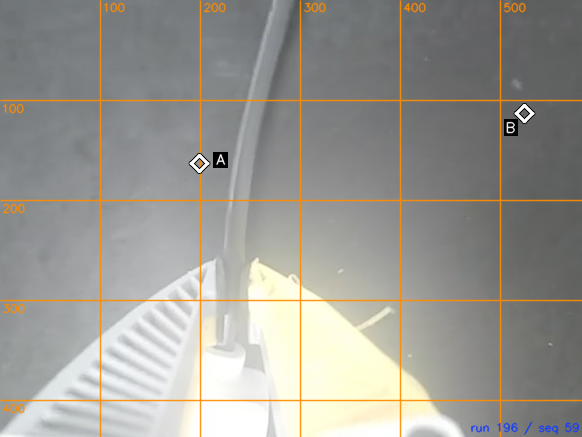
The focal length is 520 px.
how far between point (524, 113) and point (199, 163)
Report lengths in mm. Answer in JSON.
{"estimate_mm": 72}

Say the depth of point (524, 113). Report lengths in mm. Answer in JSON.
{"estimate_mm": 115}

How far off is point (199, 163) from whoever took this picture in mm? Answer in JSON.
{"estimate_mm": 113}

